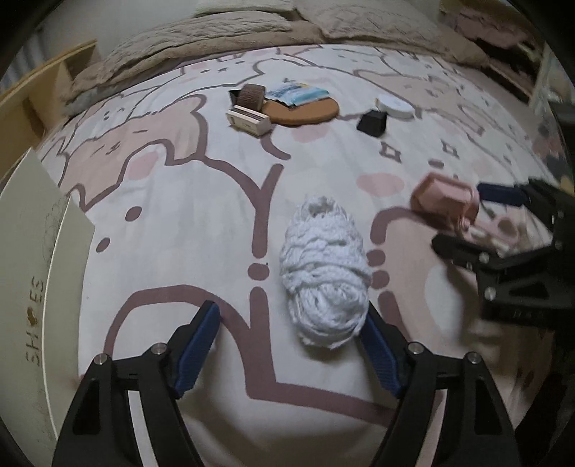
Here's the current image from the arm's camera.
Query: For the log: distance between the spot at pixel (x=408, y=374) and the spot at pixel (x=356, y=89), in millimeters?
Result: 372 mm
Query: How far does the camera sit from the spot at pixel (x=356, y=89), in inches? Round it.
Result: 11 in
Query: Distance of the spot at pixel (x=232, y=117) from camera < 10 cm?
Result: no
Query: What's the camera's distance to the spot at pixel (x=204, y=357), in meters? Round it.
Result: 0.09 m
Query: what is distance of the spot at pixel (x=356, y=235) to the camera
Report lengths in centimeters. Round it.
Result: 11 cm
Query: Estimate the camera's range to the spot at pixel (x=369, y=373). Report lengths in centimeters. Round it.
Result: 10 cm
